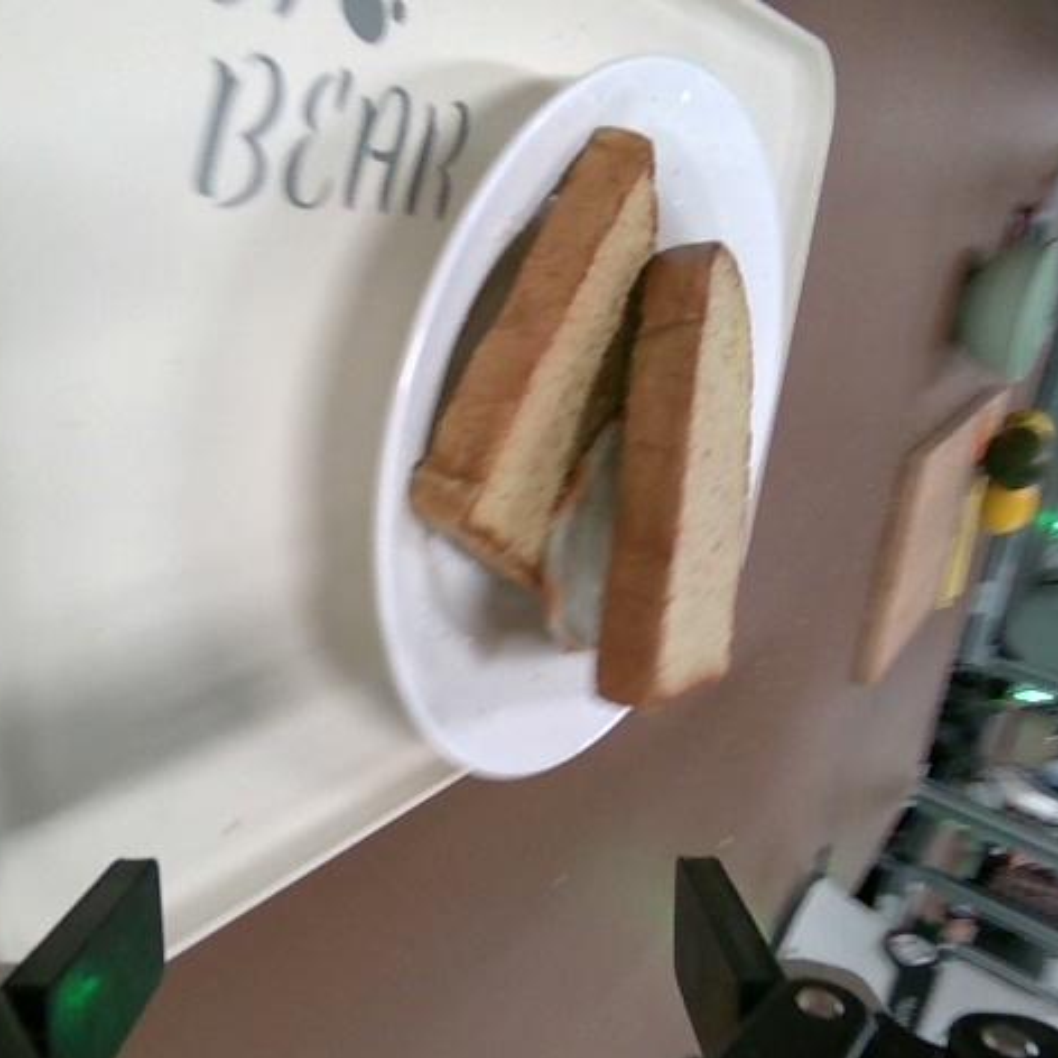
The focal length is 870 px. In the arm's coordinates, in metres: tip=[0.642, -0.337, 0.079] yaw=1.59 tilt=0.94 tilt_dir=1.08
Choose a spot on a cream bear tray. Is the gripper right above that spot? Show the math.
Cream bear tray: at (88, 561)
Where the gripper would land: (173, 705)
Offset right in the image: about -0.011 m
Offset up in the image: about 0.044 m
Image right, in the arm's axes = (cos(yaw), sin(yaw)) = (cos(1.59), sin(1.59)) = (-0.019, 1.000)
Image up, in the arm's axes = (-sin(yaw), cos(yaw)) = (-1.000, -0.019)
Move = offset right * image right + offset up * image up = -0.011 * (-0.019, 1.000) + 0.044 * (-1.000, -0.019) = (-0.044, -0.012) m
Target = tip + move = (0.642, -0.337) + (-0.044, -0.012) = (0.598, -0.349) m
Length of the move = sqrt((-0.044)^2 + (-0.012)^2) = 0.046 m
Lined up (within 0.02 m)? 0.046 >= 0.02, so no
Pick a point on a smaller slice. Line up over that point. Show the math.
Smaller slice: at (536, 359)
Where the gripper would land: (173, 705)
Offset right in the image: about 0.095 m
Offset up in the image: about 0.070 m
Image right, in the arm's axes = (cos(yaw), sin(yaw)) = (cos(1.59), sin(1.59)) = (-0.019, 1.000)
Image up, in the arm's axes = (-sin(yaw), cos(yaw)) = (-1.000, -0.019)
Move = offset right * image right + offset up * image up = 0.095 * (-0.019, 1.000) + 0.070 * (-1.000, -0.019) = (-0.072, 0.094) m
Target = tip + move = (0.642, -0.337) + (-0.072, 0.094) = (0.570, -0.243) m
Length of the move = sqrt((-0.072)^2 + 0.094^2) = 0.118 m
Lined up already (within 0.02 m)? 0.118 >= 0.02, so no
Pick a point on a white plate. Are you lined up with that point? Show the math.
White plate: at (469, 673)
Where the gripper would land: (173, 705)
Offset right in the image: about 0.092 m
Offset up in the image: about -0.037 m (as if seen from straight overhead; perspective puts the point's pixel above the landing spot)
Image right, in the arm's axes = (cos(yaw), sin(yaw)) = (cos(1.59), sin(1.59)) = (-0.019, 1.000)
Image up, in the arm's axes = (-sin(yaw), cos(yaw)) = (-1.000, -0.019)
Move = offset right * image right + offset up * image up = 0.092 * (-0.019, 1.000) + (-0.037) * (-1.000, -0.019) = (0.035, 0.093) m
Target = tip + move = (0.642, -0.337) + (0.035, 0.093) = (0.677, -0.244) m
Length of the move = sqrt(0.035^2 + 0.093^2) = 0.099 m
Lined up (within 0.02 m)? 0.099 >= 0.02, so no
